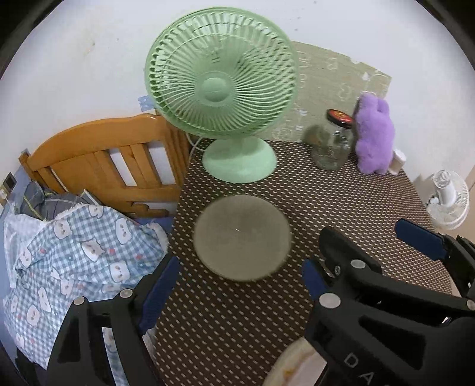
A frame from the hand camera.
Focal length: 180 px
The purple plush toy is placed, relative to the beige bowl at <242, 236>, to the right in this shot.
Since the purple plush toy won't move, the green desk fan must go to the right in the image to meet it.
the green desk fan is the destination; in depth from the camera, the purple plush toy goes closer
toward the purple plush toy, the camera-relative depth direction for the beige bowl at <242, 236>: farther
